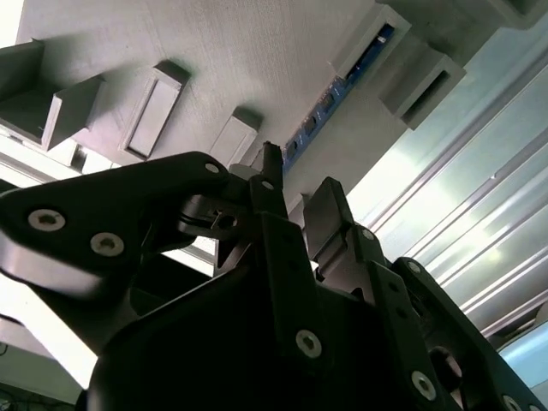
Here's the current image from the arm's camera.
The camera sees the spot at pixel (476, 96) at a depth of 19.0 centimeters.
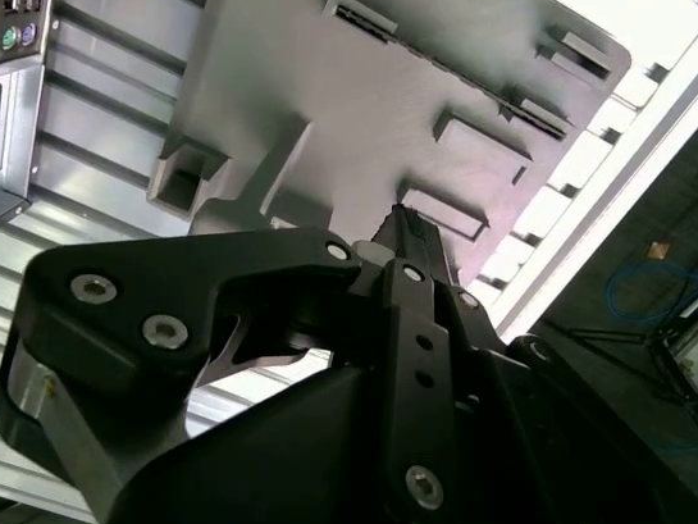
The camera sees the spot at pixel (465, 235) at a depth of 31.6 centimeters.
